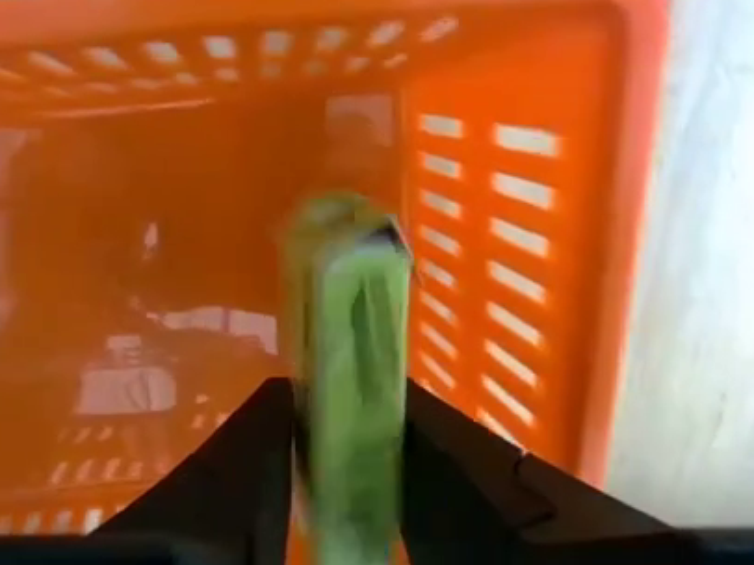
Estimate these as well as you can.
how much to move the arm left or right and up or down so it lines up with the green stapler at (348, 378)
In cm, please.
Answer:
0.3 centimeters to the left / 1.9 centimeters up
